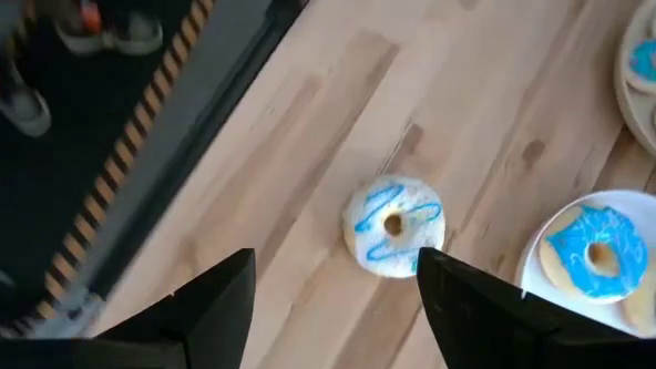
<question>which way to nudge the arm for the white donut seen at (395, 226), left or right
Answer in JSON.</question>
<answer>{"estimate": "right"}</answer>
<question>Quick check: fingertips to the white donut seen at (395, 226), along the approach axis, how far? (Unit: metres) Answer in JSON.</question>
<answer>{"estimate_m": 0.168}</answer>
